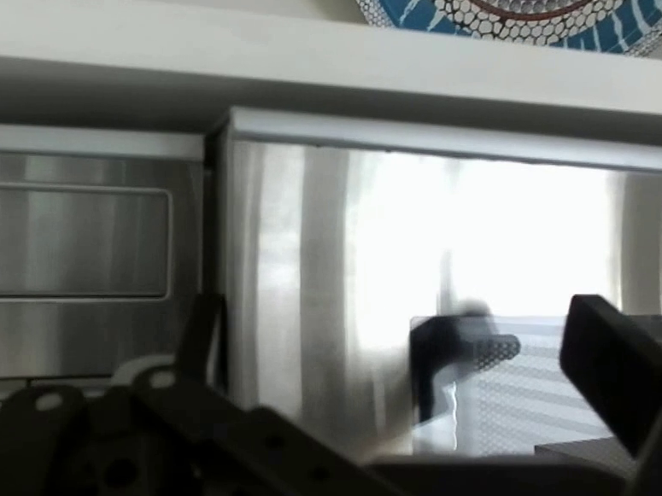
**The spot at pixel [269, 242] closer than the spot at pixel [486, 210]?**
Yes

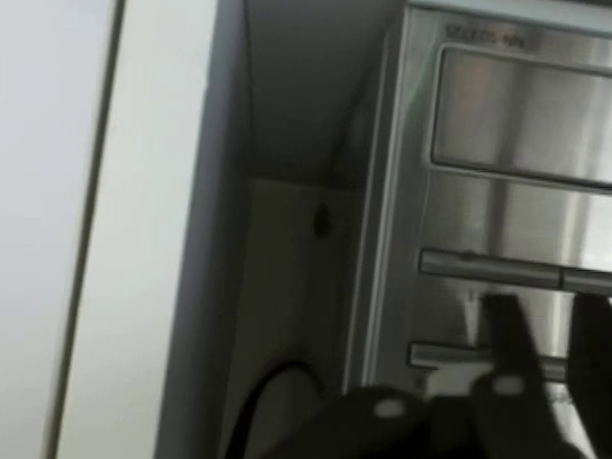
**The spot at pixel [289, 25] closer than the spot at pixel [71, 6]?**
No

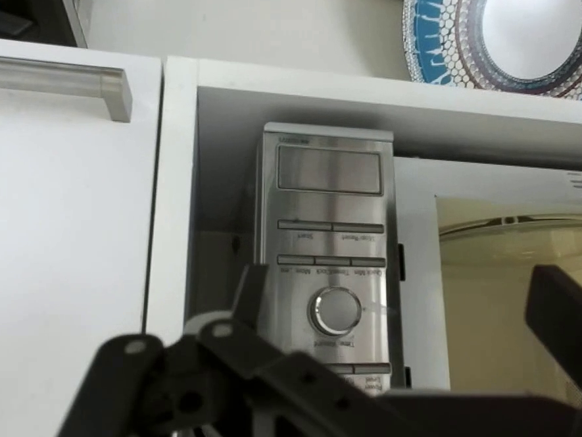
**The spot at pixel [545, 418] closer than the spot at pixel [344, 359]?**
Yes

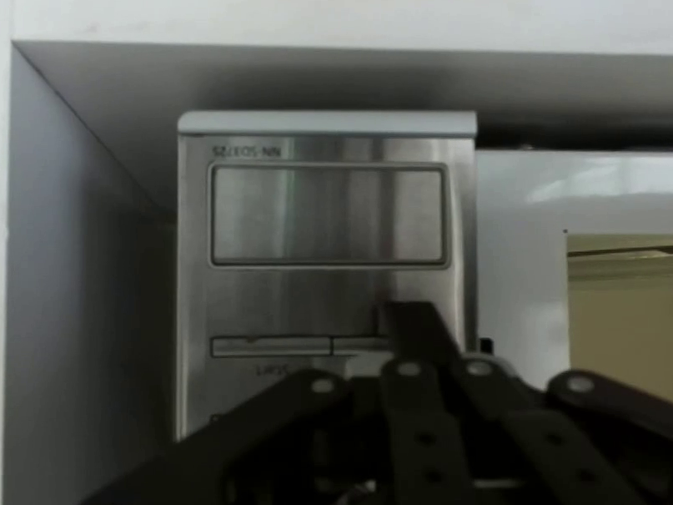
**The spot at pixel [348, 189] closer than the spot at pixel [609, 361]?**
Yes

